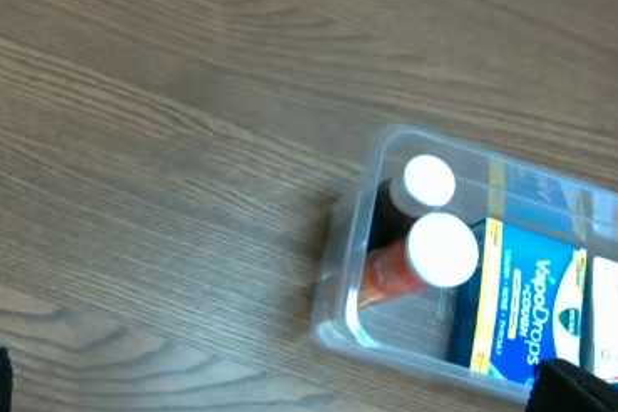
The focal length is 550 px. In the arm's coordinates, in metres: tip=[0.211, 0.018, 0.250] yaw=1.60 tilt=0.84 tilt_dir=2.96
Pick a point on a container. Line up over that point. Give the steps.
Container: at (610, 220)
Where the gripper would land: (168, 383)
Offset right in the picture ≈ 0.267 m
Offset up in the picture ≈ 0.100 m
Picture right, in the arm's axes = (cos(yaw), sin(yaw)) = (cos(1.60), sin(1.60)) = (-0.029, 1.000)
Picture up, in the arm's axes = (-sin(yaw), cos(yaw)) = (-1.000, -0.029)
Move = offset right * picture right + offset up * picture up = 0.267 * (-0.029, 1.000) + 0.100 * (-1.000, -0.029) = (-0.108, 0.264) m
Goal = tip + move = (0.211, 0.018) + (-0.108, 0.264) = (0.103, 0.282) m
Distance to move = sqrt((-0.108)^2 + 0.264^2) = 0.285 m
Lined up before moving (within 0.02 m)? 0.285 >= 0.02, so no
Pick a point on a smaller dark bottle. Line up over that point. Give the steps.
Smaller dark bottle: at (417, 191)
Where the gripper would land: (168, 383)
Offset right in the picture ≈ 0.114 m
Offset up in the picture ≈ 0.095 m
Picture right, in the arm's axes = (cos(yaw), sin(yaw)) = (cos(1.60), sin(1.60)) = (-0.029, 1.000)
Picture up, in the arm's axes = (-sin(yaw), cos(yaw)) = (-1.000, -0.029)
Move = offset right * picture right + offset up * picture up = 0.114 * (-0.029, 1.000) + 0.095 * (-1.000, -0.029) = (-0.098, 0.111) m
Goal = tip + move = (0.211, 0.018) + (-0.098, 0.111) = (0.113, 0.129) m
Distance to move = sqrt((-0.098)^2 + 0.111^2) = 0.148 m
Lined up before moving (within 0.02 m)? 0.148 >= 0.02, so no
